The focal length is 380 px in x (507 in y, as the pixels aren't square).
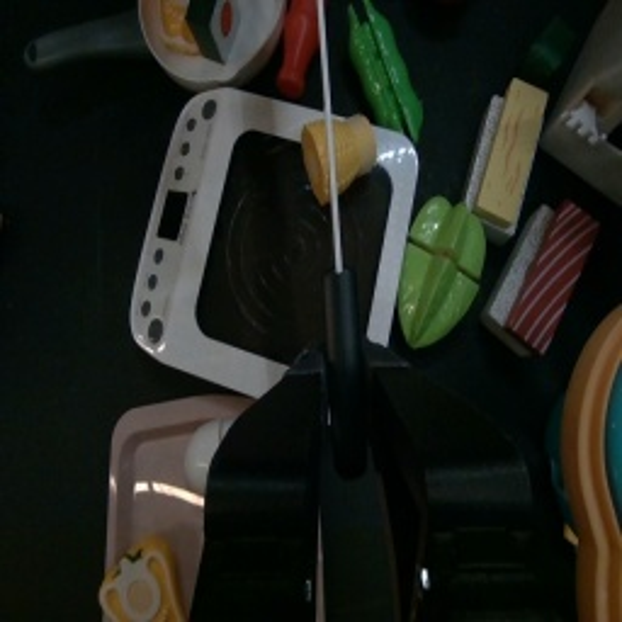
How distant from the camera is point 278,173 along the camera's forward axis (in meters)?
0.268

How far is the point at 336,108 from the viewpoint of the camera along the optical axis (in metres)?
0.285

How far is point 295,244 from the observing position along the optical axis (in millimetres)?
260

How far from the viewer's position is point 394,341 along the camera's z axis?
258 millimetres

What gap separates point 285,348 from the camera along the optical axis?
0.822 ft

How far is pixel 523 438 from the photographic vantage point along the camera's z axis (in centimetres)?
24.7

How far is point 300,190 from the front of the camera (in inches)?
10.43

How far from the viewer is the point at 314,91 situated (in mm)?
285
